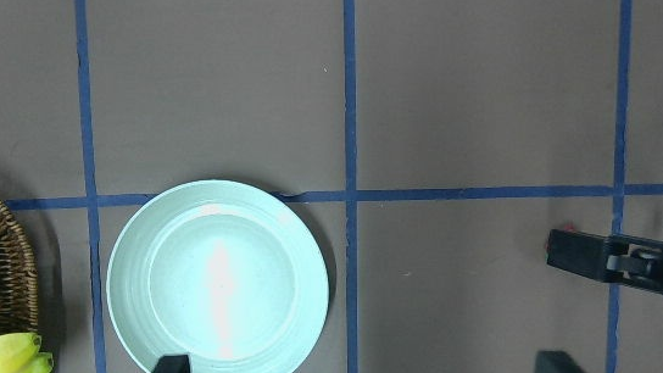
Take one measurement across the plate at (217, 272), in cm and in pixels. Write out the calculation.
Real size ≈ 19.7 cm
Edge pixels: (118, 239), (317, 336)
Apparent size = √((317 - 118)² + (336 - 239)²) = 221 px
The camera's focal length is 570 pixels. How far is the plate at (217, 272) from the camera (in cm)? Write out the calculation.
Depth = focal length × real size / apparent size = 570 × 19.7 / 221 = 50.8 cm
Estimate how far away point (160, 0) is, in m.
0.503
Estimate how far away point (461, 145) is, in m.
0.509
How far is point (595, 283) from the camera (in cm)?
51.9
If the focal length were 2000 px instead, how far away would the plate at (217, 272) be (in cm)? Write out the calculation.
Depth = focal length × real size / apparent size = 2000 × 19.7 / 221 = 178.3 cm
